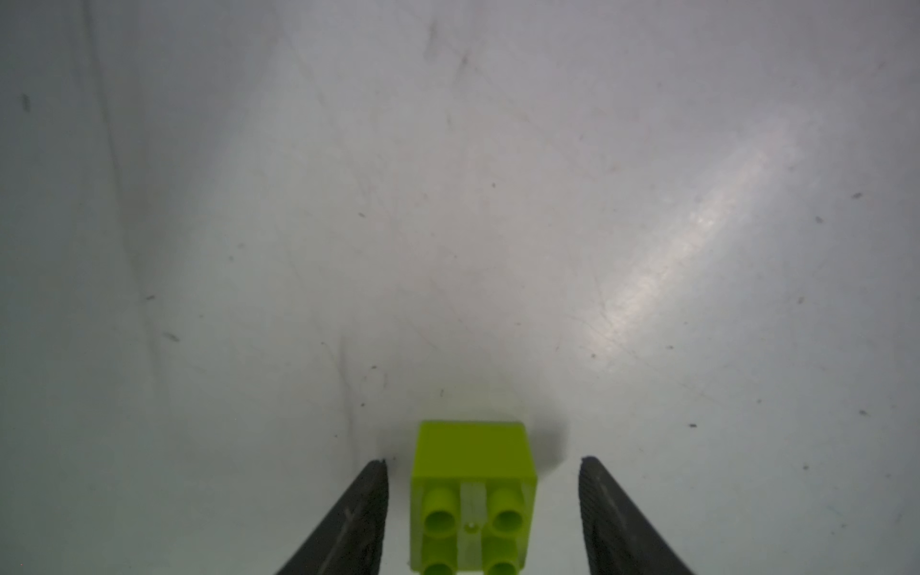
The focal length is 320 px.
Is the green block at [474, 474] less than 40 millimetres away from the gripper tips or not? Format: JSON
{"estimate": true}
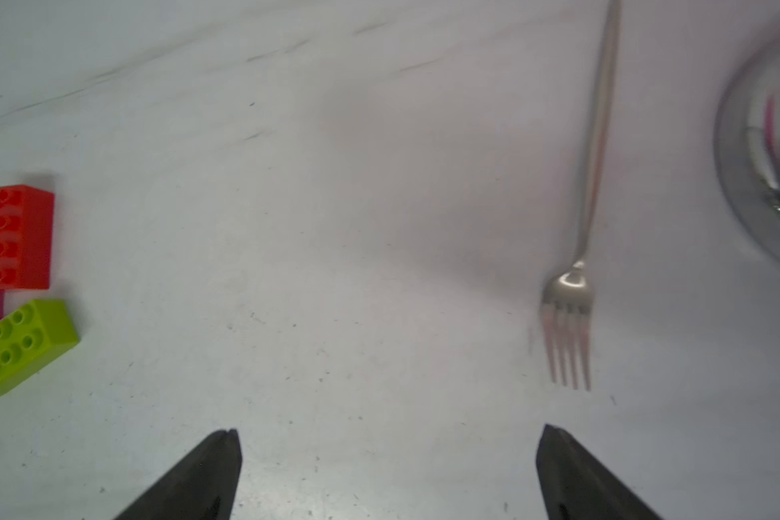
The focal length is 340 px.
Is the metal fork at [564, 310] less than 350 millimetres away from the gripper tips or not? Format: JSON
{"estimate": true}
